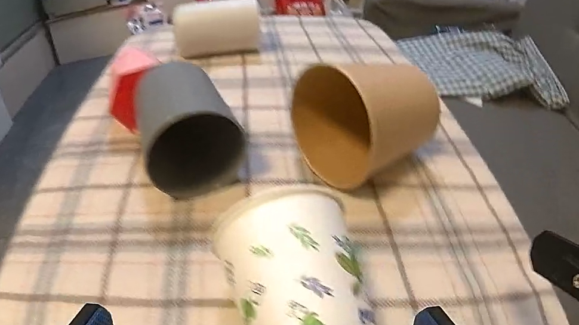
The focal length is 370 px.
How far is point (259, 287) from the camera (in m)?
0.15
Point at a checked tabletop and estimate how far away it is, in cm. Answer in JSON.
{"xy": [108, 248], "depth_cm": 23.0}
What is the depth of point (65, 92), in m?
1.50
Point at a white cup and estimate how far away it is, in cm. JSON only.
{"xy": [296, 291], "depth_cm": 14.3}
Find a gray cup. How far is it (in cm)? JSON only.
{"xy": [186, 136], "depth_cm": 29.6}
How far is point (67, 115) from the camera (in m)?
1.34
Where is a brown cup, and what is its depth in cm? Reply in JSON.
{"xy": [359, 124], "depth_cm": 30.3}
